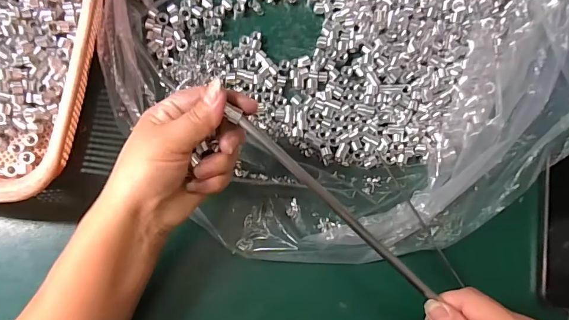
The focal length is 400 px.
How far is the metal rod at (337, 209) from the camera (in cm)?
30.5
